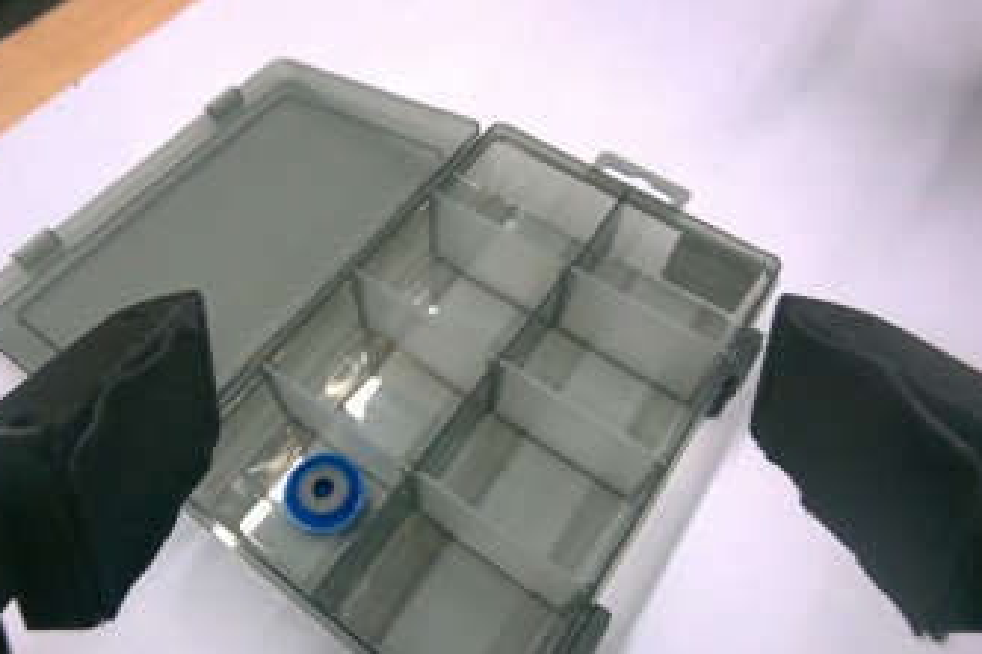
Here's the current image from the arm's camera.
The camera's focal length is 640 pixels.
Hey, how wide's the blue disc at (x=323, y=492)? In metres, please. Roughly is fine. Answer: 0.03
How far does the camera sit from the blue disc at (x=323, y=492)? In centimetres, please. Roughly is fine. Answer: 24
